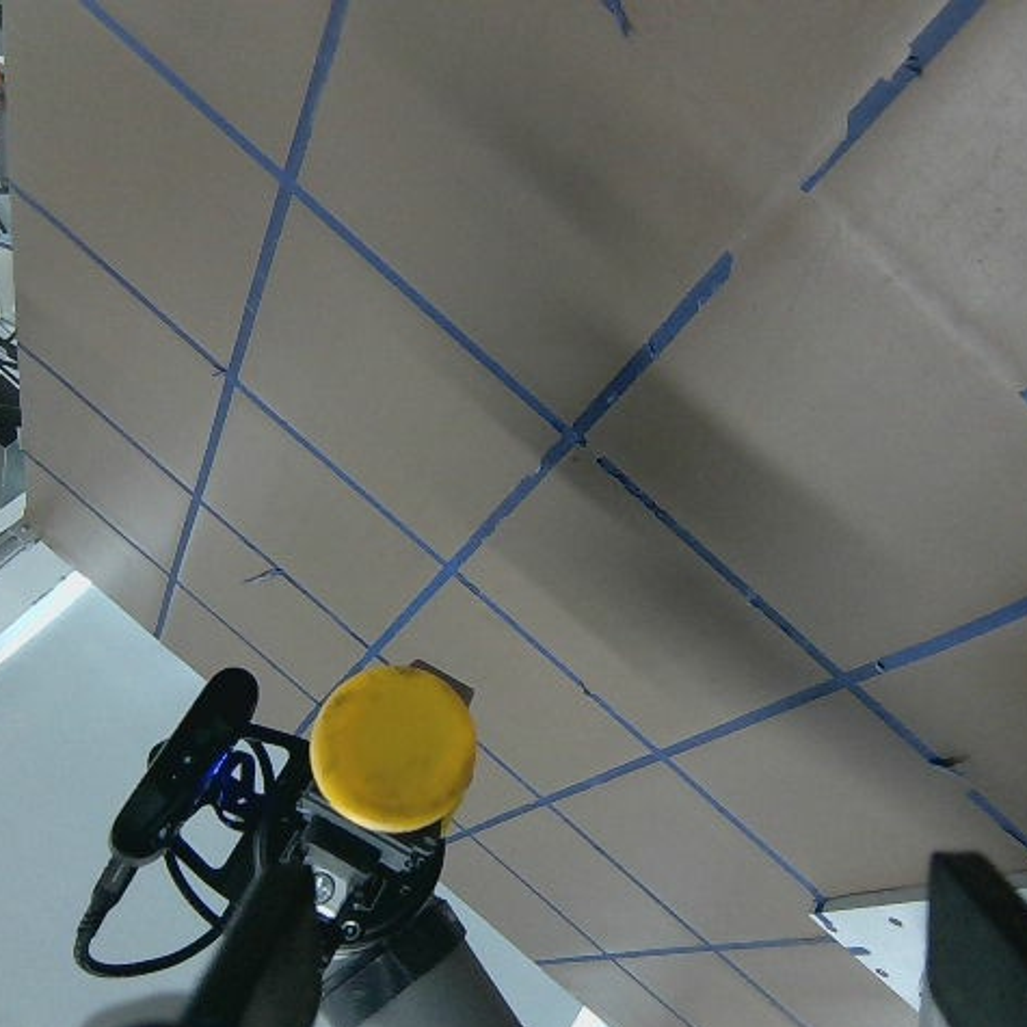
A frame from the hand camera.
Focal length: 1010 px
Jaw opening for the yellow button?
Answer:
53 millimetres
From where this photo was taken, how far away is the yellow button?
Answer:
324 millimetres
